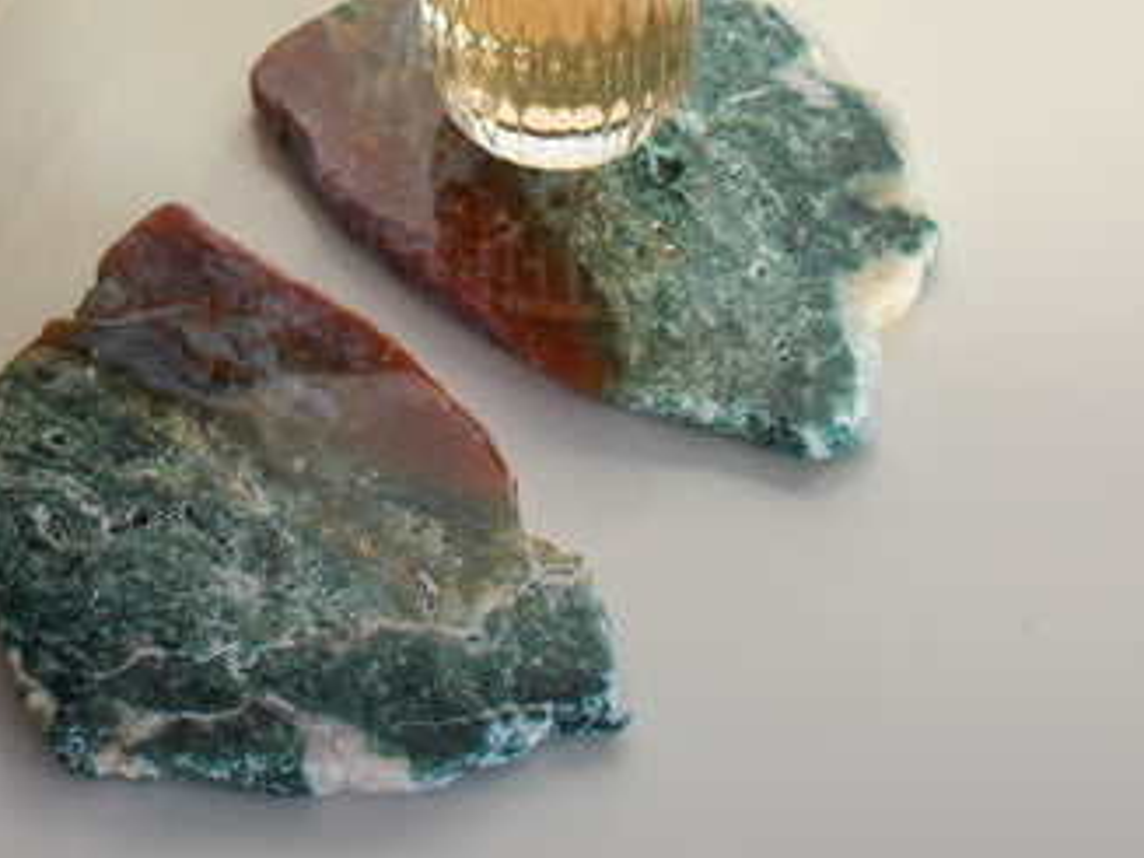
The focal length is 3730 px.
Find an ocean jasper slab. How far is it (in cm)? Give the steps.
Pixel: (645, 232)
Edges: (253, 92), (904, 302)
Size in the image = √((904 − 253)² + (302 − 92)²) = 684 px
True size ≈ 13.3 cm
Distance from the camera = focal length × true size / size in the image = 3730 × 13.3 / 684 = 72.5 cm
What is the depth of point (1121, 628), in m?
0.675
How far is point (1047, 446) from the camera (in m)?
0.700
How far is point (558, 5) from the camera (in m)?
0.708
